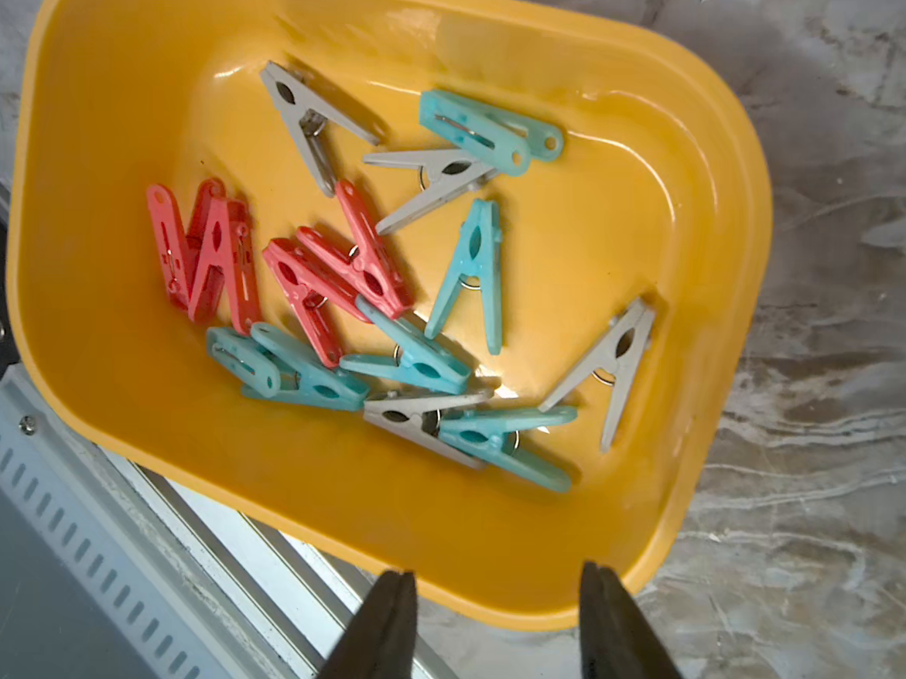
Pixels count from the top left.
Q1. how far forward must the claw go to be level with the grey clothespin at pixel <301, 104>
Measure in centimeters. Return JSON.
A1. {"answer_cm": 16.1}

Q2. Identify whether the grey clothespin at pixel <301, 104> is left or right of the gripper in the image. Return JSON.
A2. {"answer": "left"}

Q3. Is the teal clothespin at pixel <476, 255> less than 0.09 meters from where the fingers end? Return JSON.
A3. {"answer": false}

